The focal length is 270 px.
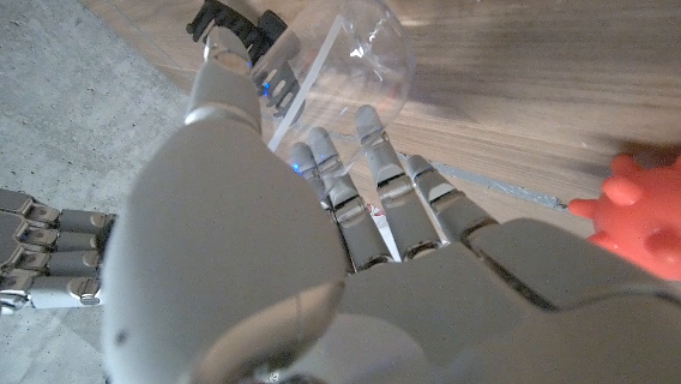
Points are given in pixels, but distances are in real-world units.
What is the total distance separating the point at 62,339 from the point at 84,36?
30.15 inches

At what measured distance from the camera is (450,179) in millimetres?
295

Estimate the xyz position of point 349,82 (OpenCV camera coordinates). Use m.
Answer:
(0.004, -0.048, 0.130)

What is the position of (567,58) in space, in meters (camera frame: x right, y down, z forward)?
(0.104, -0.056, 0.132)

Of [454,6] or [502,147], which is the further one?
[502,147]

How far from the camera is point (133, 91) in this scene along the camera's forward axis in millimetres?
677

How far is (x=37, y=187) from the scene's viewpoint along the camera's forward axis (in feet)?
1.94

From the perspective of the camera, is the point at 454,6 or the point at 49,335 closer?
the point at 454,6

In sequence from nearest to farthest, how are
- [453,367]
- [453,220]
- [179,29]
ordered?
1. [453,367]
2. [453,220]
3. [179,29]

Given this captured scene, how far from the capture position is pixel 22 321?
24.99 inches

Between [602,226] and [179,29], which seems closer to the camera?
[602,226]

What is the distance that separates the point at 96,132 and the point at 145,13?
424mm

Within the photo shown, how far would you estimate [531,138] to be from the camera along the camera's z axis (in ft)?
0.60

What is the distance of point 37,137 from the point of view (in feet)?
1.87

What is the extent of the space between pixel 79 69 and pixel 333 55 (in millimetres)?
794

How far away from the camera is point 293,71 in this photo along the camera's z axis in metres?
0.12

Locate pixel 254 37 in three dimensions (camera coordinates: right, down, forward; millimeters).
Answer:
(-73, -120, 225)

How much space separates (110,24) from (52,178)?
36.6 centimetres

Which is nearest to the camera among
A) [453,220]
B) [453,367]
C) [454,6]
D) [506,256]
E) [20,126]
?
[453,367]

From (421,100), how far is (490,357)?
18.9cm

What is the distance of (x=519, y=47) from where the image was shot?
0.14m

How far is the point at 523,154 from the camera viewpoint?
20.0cm

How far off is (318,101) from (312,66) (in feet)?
0.05
